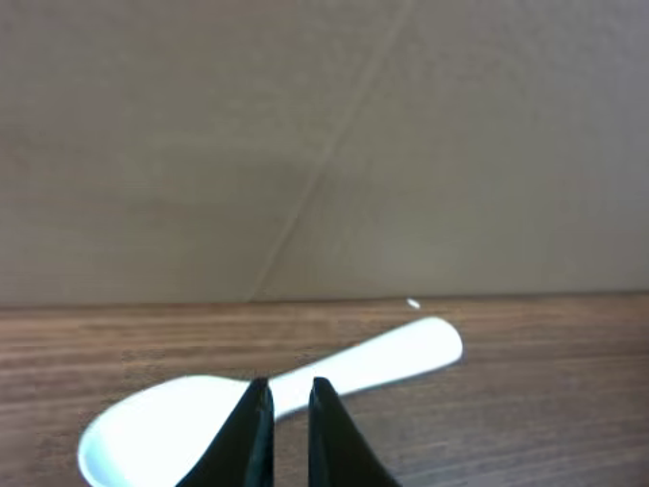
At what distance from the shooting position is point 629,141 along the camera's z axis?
0.625 feet

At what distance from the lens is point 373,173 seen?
0.500ft

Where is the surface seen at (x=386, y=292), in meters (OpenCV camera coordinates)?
(0.029, 0.024, 0.214)

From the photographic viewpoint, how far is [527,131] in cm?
16.4

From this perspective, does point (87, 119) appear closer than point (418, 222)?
Yes

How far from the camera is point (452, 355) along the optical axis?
0.679 feet

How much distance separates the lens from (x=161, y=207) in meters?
0.131

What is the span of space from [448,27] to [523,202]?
0.336 ft

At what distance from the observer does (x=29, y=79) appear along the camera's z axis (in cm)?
9.2

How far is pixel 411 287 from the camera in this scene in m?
0.219

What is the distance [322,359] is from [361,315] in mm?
33

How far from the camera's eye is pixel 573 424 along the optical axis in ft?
0.696

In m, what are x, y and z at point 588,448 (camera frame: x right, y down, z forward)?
(0.120, 0.093, 0.205)

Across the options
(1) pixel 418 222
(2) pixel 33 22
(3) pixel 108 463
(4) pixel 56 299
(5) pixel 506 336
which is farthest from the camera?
(5) pixel 506 336

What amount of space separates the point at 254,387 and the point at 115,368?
7.9 cm

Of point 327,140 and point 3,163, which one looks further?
point 327,140

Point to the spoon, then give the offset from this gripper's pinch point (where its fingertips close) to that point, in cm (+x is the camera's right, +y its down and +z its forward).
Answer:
[175, 422], offset (-4.1, 2.3, 4.2)

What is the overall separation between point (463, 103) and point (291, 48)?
0.204ft
